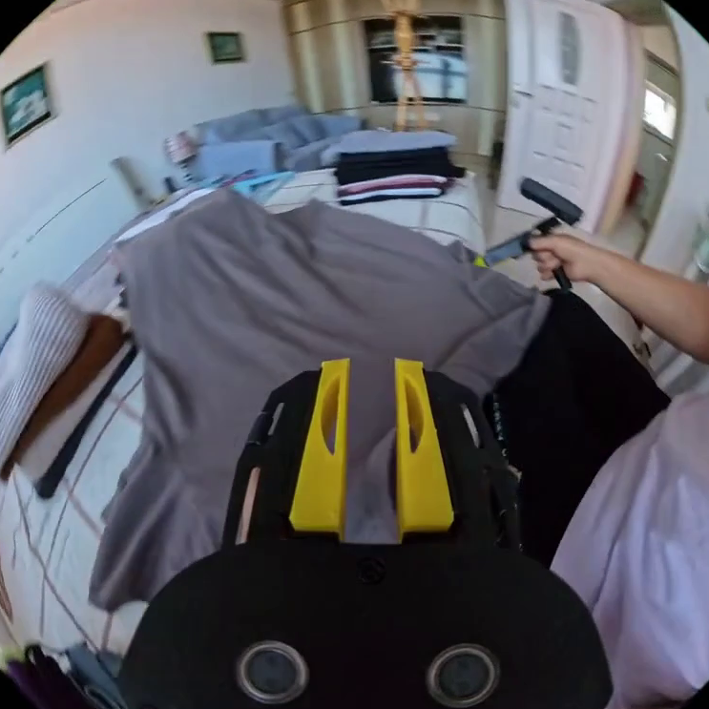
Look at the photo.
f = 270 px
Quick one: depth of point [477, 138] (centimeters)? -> About 287.5 centimeters from the camera.
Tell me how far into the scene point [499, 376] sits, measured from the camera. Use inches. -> Its depth is about 14.0 inches.
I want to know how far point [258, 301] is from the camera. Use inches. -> It's 16.7 inches away.
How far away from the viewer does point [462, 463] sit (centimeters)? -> About 7.3 centimeters from the camera.
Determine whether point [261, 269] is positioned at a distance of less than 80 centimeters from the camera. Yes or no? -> Yes.
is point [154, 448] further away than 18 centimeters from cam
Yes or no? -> Yes.
